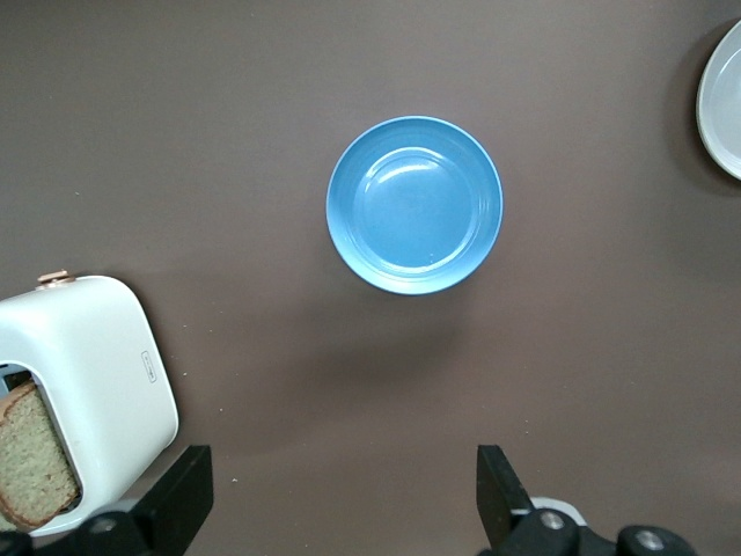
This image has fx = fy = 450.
- Which side of the slice is the blue plate at pixel [415, 188] on in the image, left or right?
A. right
B. left
- A.
- Is the blue plate at pixel [415, 188] less than 14 centimetres in width?
A. No
B. Yes
- A.
- Where is the toaster relative to the blue plate at pixel [415, 188] in the image, left or right?
A. left
B. right
- A.
- In the picture, does the path from the toaster to the slice go down or up?
A. up
B. down
- B.
- Image-space vertical direction needed to move the blue plate at pixel [415, 188] onto the toaster: up or down?
A. up
B. down
- B.
